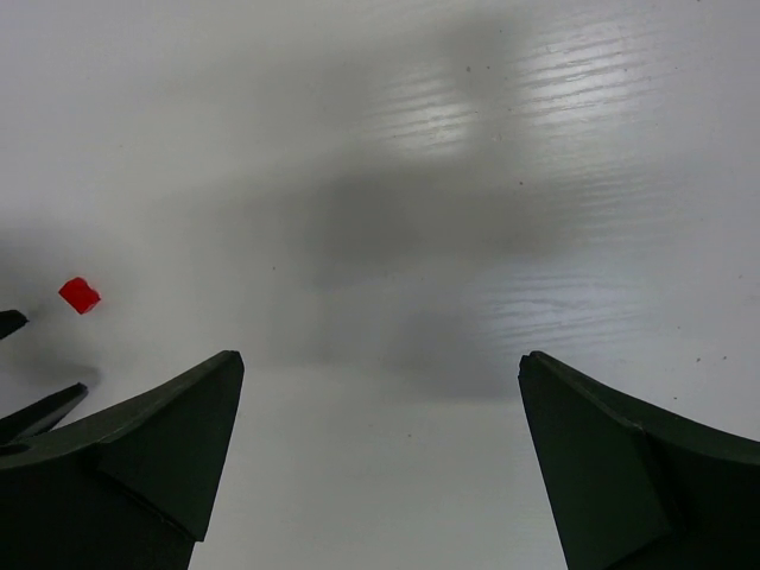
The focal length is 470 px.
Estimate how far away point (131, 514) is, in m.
0.084
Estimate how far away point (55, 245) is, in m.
0.230
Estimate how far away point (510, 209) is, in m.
0.182
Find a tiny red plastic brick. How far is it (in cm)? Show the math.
Pixel: (80, 296)
Edge pixels: (67, 282), (92, 307)
Size in pixels = √((92 − 67)² + (307 − 282)²) = 35 px
True size ≈ 1.7 cm
Distance = focal length × true size / size in pixels = 470 × 1.7 / 35 = 22.8 cm
